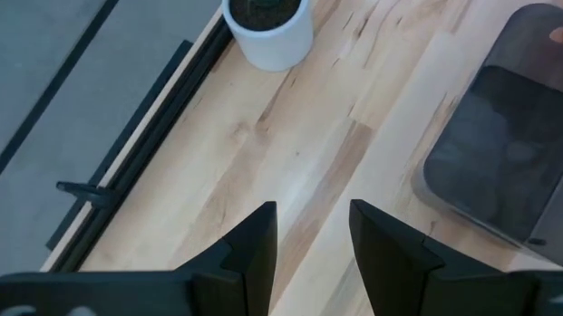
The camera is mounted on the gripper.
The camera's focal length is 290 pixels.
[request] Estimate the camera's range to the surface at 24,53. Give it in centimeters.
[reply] 174.3 centimeters
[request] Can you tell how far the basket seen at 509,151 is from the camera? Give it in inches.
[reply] 12.0 inches
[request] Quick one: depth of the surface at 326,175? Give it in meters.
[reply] 0.335 meters
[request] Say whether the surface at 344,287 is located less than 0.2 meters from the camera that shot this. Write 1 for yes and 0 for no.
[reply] 0
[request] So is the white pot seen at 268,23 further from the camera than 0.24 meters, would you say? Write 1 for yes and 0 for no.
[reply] 1
